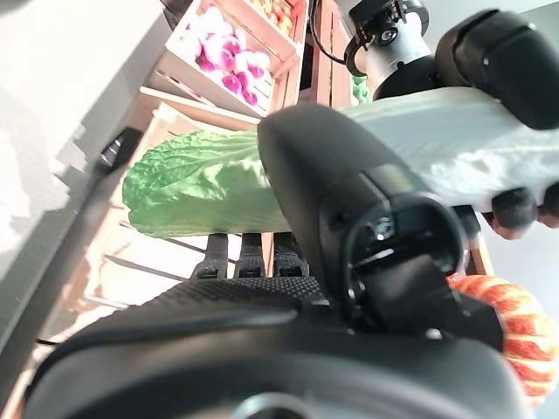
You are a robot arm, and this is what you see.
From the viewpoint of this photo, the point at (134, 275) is 49 cm away.
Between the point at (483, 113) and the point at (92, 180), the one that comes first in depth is the point at (483, 113).
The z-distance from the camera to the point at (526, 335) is 40 cm.
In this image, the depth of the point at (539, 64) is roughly 10 cm.
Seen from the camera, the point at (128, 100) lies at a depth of 101 cm.
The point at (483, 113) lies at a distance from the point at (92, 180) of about 100 cm.
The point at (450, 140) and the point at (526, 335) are 48 cm apart.
